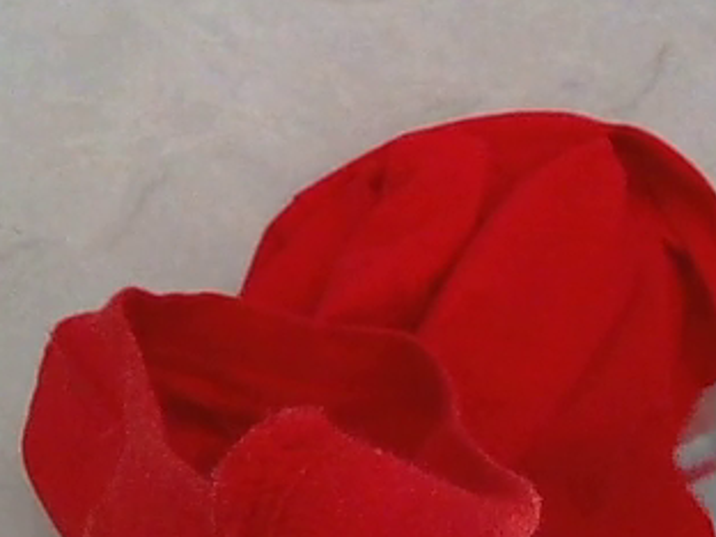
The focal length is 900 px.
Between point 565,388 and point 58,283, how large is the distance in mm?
196

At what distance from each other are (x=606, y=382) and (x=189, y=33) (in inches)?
8.96

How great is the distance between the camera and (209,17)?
39.3 cm

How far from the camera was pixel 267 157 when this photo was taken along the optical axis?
377 mm

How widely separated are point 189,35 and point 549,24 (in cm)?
18.3

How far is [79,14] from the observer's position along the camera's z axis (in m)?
0.374

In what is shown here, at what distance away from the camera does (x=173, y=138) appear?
36.7 cm

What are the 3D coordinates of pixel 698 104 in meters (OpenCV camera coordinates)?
(0.181, -0.087, 0.469)

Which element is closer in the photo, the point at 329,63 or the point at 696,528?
the point at 696,528

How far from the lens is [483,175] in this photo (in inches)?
14.62

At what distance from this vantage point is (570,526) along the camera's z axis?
1.104 feet

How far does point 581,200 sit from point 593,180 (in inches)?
0.51

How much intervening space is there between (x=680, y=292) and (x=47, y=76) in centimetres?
28.3

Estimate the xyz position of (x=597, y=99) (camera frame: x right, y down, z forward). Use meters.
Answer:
(0.120, -0.084, 0.446)

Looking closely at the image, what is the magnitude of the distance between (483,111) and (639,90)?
0.095m

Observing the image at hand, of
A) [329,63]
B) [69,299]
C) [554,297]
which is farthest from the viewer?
[329,63]

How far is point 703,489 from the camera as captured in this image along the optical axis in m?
0.171

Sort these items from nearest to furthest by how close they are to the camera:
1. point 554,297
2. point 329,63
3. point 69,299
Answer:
1. point 69,299
2. point 554,297
3. point 329,63

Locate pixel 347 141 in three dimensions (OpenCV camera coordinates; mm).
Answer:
(-4, -55, 392)

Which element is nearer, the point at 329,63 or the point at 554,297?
the point at 554,297

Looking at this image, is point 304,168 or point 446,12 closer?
point 304,168

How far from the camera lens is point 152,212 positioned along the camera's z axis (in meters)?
0.353

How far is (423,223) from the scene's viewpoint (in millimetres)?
351
